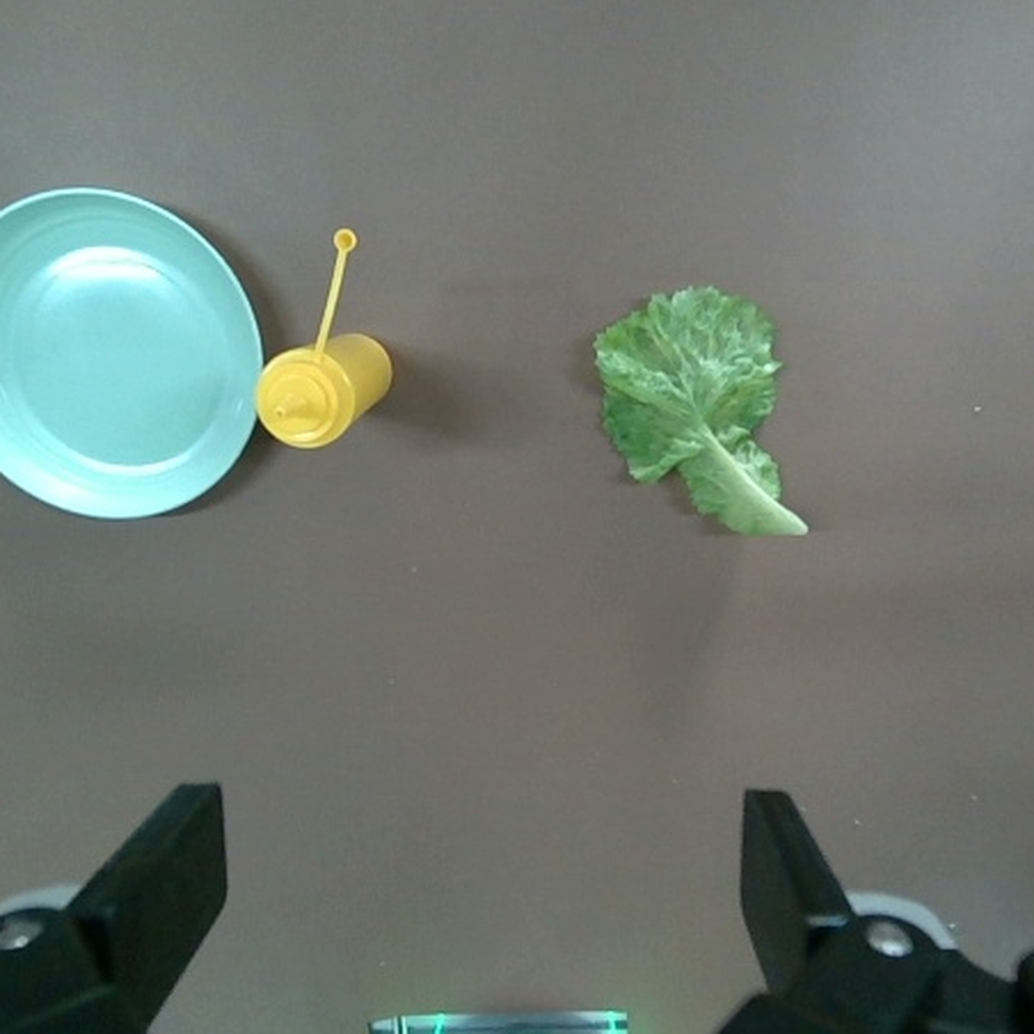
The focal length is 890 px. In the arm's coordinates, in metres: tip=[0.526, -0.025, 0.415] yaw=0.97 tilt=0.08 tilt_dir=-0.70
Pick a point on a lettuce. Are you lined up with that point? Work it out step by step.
Lettuce: at (685, 364)
Where the gripper would land: (532, 454)
Gap right in the image ~ 0.095 m
Gap up in the image ~ 0.058 m
Image right, in the arm's axes = (cos(yaw), sin(yaw)) = (cos(0.97), sin(0.97)) = (0.565, 0.825)
Image up, in the arm's axes = (-sin(yaw), cos(yaw)) = (-0.825, 0.565)
Move = gap right * image right + gap up * image up = 0.095 * (0.565, 0.825) + 0.058 * (-0.825, 0.565) = (0.006, 0.111) m
Goal = tip + move = (0.526, -0.025) + (0.006, 0.111) = (0.532, 0.086) m
Length of the move = sqrt(0.006**2 + 0.111**2) = 0.111 m
Lined up (within 0.02 m)? 0.111 >= 0.02, so no
